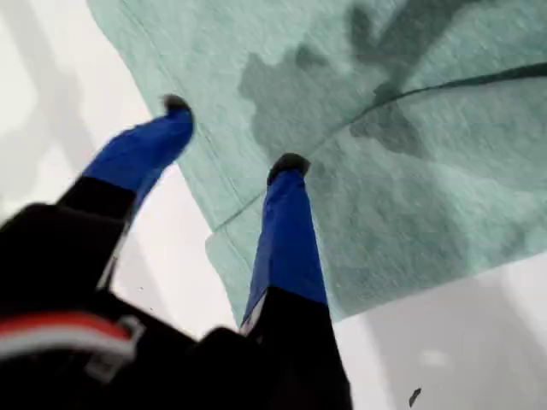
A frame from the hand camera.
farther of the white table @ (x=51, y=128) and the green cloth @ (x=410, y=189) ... white table
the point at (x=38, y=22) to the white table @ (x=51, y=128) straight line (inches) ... 2.8
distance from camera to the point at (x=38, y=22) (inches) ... 10.9
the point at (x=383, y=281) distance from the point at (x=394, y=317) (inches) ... 0.8
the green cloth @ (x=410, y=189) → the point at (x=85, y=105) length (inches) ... 8.6
